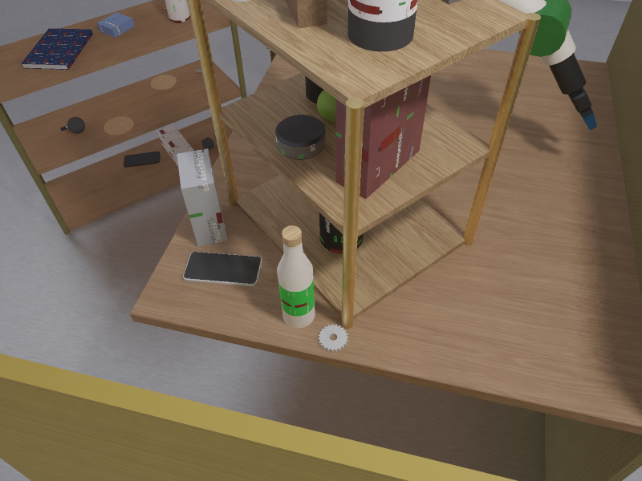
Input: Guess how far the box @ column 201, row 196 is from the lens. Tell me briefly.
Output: Approximately 1.031 m.
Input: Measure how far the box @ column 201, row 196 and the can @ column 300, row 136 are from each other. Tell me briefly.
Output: Looks like 0.242 m.
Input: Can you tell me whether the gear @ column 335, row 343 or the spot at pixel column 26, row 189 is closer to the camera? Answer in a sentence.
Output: The nearer one is the gear @ column 335, row 343.
